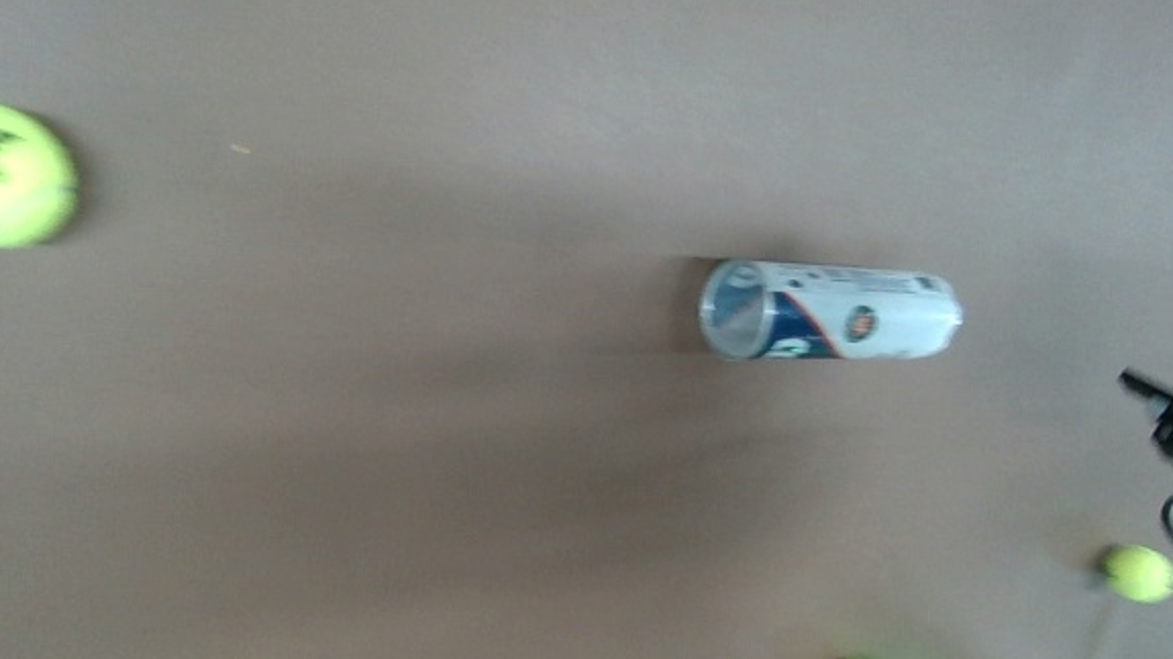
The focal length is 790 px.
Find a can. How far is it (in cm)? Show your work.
Pixel: (770, 311)
Edges: (831, 266), (831, 356)
Size in pixels = 356 - 266 = 90 px
True size ~ 6.8 cm
Depth = focal length * true size / size in pixels = 790 * 6.8 / 90 = 59.7 cm
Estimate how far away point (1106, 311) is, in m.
0.852
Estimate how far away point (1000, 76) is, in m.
0.676
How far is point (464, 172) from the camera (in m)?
0.512
